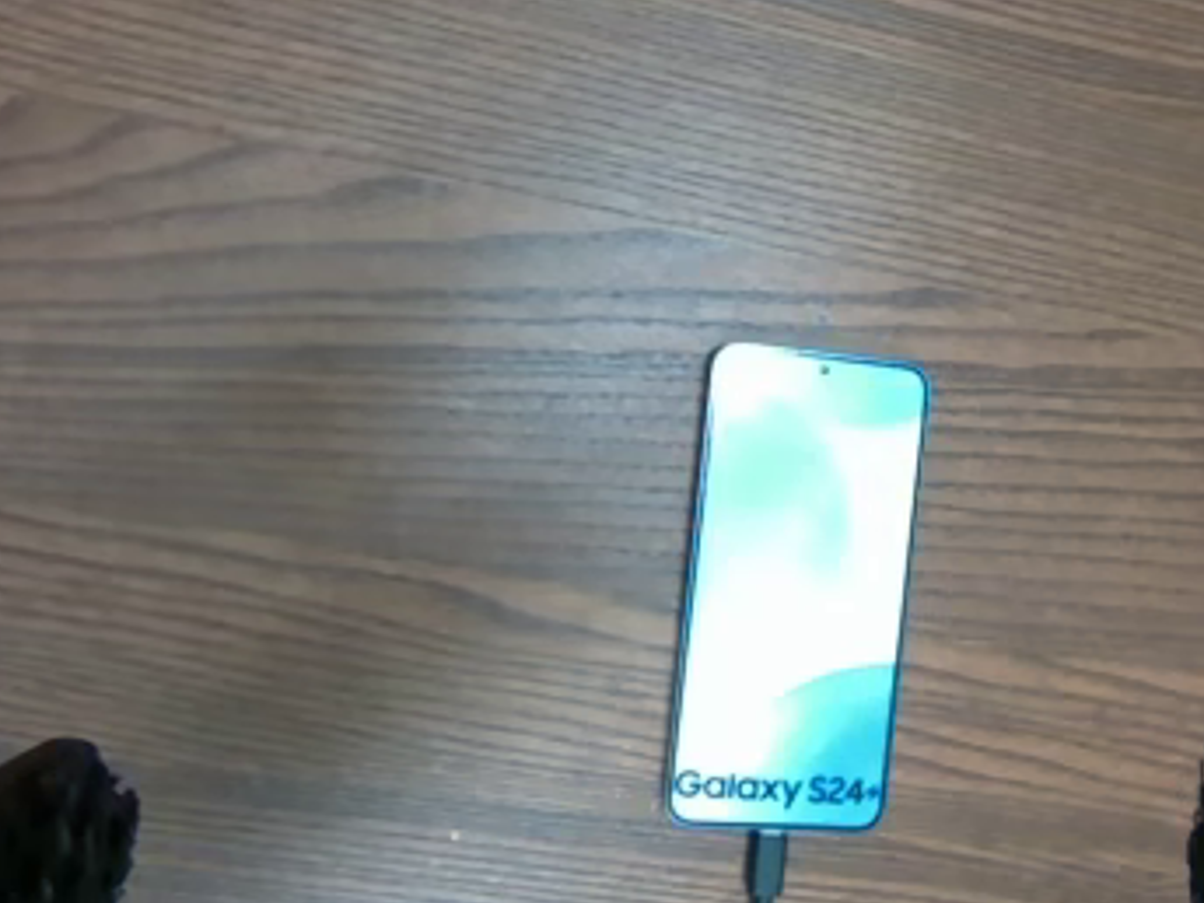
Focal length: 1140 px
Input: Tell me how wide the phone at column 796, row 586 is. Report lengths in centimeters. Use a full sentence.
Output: From the image, the width of the phone at column 796, row 586 is estimated at 7.5 centimeters.
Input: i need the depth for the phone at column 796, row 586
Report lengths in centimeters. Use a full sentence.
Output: Seen from the camera, the phone at column 796, row 586 lies at a depth of 37.7 centimeters.
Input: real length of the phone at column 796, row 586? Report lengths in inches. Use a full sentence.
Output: Measured end to end, the phone at column 796, row 586 is approximately 6.2 inches.
